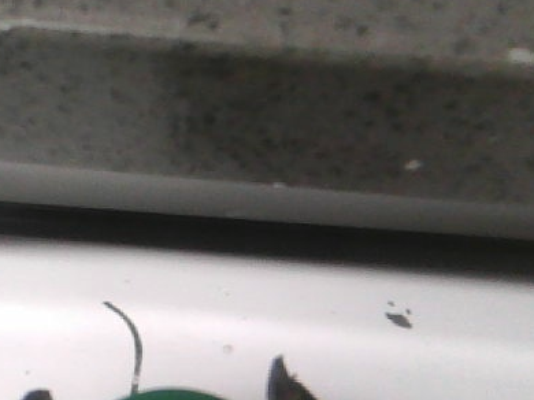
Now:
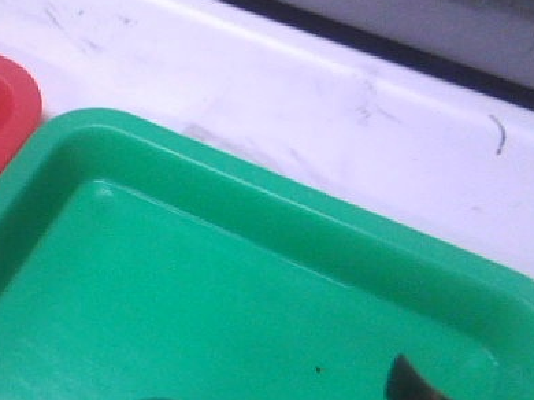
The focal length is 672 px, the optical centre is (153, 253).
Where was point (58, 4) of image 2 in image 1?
out of view
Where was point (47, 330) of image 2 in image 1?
out of view
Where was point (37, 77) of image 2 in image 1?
out of view
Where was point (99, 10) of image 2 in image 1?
out of view
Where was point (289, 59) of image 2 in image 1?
out of view
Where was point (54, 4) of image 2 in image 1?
out of view
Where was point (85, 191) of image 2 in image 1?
out of view
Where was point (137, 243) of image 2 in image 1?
out of view
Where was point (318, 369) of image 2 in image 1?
out of view
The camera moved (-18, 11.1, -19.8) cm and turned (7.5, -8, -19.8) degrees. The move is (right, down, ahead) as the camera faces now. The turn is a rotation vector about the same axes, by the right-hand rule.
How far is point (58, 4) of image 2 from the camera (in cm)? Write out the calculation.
In image 1: out of view, so can't triangulate
Depth by eye ≈ 41.2 cm
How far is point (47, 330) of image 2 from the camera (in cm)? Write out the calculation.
In image 1: out of view, so can't triangulate
Depth by eye ≈ 30.5 cm
